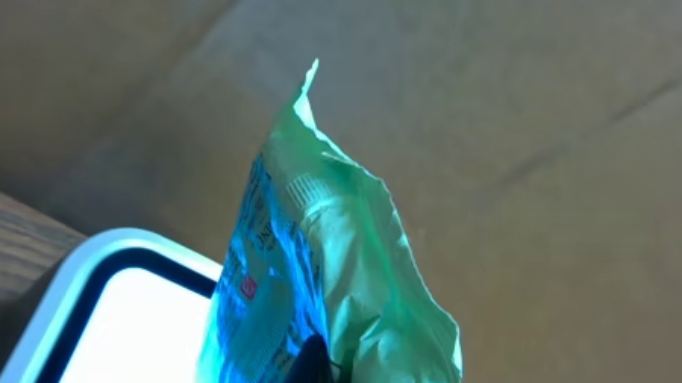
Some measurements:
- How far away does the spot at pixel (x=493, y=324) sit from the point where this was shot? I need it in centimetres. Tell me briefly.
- Measured from the camera, the spot at pixel (x=493, y=324) is 32.1 centimetres away.
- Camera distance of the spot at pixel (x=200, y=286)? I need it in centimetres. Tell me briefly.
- Relative to the camera, the spot at pixel (x=200, y=286) sits at a depth of 17.0 centimetres.
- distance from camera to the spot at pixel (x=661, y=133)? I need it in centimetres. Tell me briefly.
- In camera coordinates, the spot at pixel (x=661, y=133) has a depth of 21.5 centimetres.
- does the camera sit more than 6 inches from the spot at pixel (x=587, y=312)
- Yes.
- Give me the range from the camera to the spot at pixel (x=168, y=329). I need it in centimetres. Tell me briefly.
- In this image, the depth of the spot at pixel (x=168, y=329) is roughly 16.1 centimetres.
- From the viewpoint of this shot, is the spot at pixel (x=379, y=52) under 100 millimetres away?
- No.
